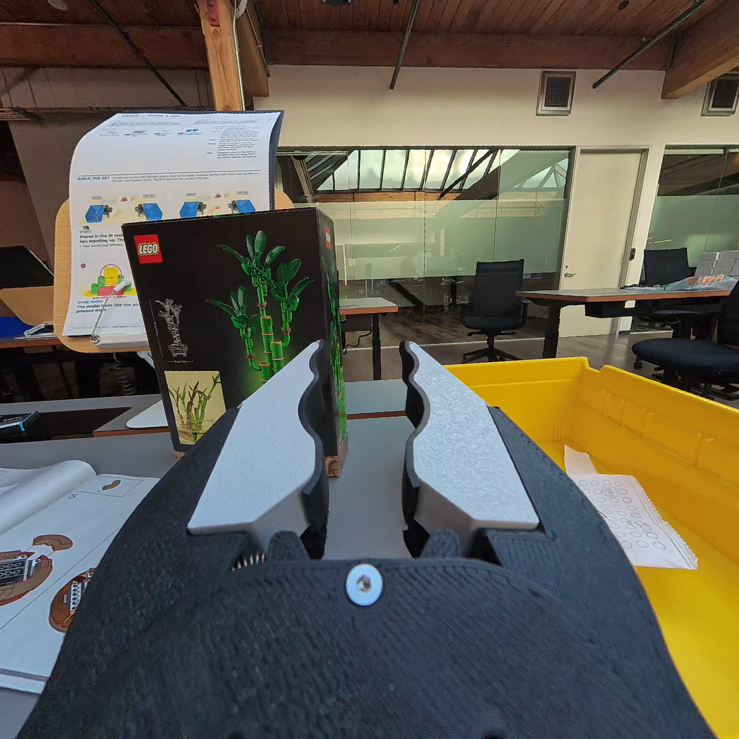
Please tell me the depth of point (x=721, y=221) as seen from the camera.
4.320 m
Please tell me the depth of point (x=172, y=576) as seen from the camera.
0.055 m
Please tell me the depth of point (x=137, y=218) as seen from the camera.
0.442 m
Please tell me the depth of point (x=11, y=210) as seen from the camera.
4.511 m
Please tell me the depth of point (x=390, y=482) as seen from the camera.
0.321 m
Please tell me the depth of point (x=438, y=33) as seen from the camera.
3.361 m
